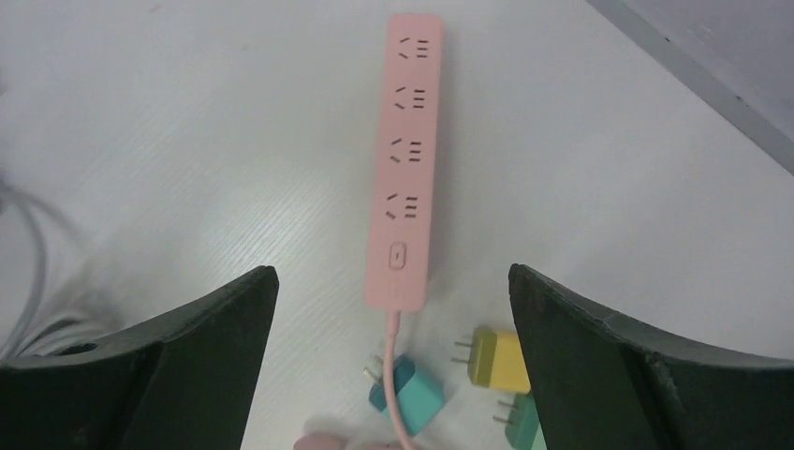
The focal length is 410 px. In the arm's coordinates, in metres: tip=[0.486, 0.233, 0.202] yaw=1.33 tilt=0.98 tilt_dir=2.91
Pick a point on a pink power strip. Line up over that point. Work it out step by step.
Pink power strip: at (395, 285)
Spot straight below the gripper: (396, 267)
Gap right in the image ≈ -0.001 m
Gap up in the image ≈ -0.013 m
Image right, in the arm's axes = (cos(yaw), sin(yaw)) = (cos(1.33), sin(1.33)) = (0.238, 0.971)
Image up, in the arm's axes = (-sin(yaw), cos(yaw)) = (-0.971, 0.238)
Move = gap right × image right + gap up × image up = -0.001 × (0.238, 0.971) + (-0.013) × (-0.971, 0.238) = (0.012, -0.004) m
Target = tip + move = (0.486, 0.233) + (0.012, -0.004) = (0.498, 0.229) m
Length of the move = √(0.012² + (-0.004)²) = 0.013 m
Already lined up (within 0.02 m)? 0.013 < 0.02, so yes
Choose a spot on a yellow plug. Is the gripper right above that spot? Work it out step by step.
Yellow plug: at (497, 367)
Spot straight below the gripper: (396, 267)
Gap right in the image ≈ 0.075 m
Gap up in the image ≈ -0.075 m
Image right, in the arm's axes = (cos(yaw), sin(yaw)) = (cos(1.33), sin(1.33)) = (0.238, 0.971)
Image up, in the arm's axes = (-sin(yaw), cos(yaw)) = (-0.971, 0.238)
Move = gap right × image right + gap up × image up = 0.075 × (0.238, 0.971) + (-0.075) × (-0.971, 0.238) = (0.091, 0.055) m
Target = tip + move = (0.486, 0.233) + (0.091, 0.055) = (0.577, 0.288) m
Length of the move = √(0.091² + 0.055²) = 0.106 m
Lined up (within 0.02 m)? 0.106 ≥ 0.02, so no
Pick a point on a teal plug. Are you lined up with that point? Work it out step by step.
Teal plug: at (420, 393)
Spot straight below the gripper: (396, 267)
Gap right in the image ≈ 0.018 m
Gap up in the image ≈ -0.093 m
Image right, in the arm's axes = (cos(yaw), sin(yaw)) = (cos(1.33), sin(1.33)) = (0.238, 0.971)
Image up, in the arm's axes = (-sin(yaw), cos(yaw)) = (-0.971, 0.238)
Move = gap right × image right + gap up × image up = 0.018 × (0.238, 0.971) + (-0.093) × (-0.971, 0.238) = (0.095, -0.005) m
Target = tip + move = (0.486, 0.233) + (0.095, -0.005) = (0.581, 0.228) m
Length of the move = √(0.095² + (-0.005)²) = 0.095 m
Lined up (within 0.02 m)? 0.095 ≥ 0.02, so no
